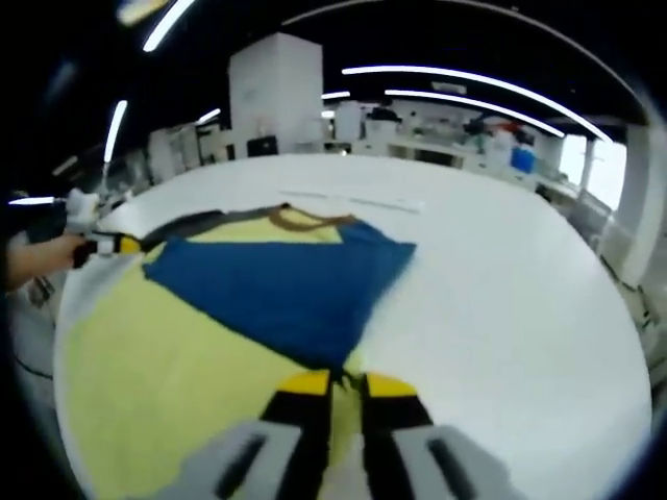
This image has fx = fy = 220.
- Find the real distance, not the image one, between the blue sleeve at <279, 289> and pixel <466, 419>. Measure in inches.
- around 6.6 in
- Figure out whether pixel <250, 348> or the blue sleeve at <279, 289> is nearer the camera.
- pixel <250, 348>
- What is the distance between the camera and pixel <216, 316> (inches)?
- around 6.1 in
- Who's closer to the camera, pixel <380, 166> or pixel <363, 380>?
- pixel <363, 380>
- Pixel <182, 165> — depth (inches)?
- around 165.1 in
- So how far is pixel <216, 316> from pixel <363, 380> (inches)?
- around 5.0 in
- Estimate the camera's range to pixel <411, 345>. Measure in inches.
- around 5.3 in
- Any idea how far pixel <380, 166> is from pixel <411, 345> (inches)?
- around 26.7 in
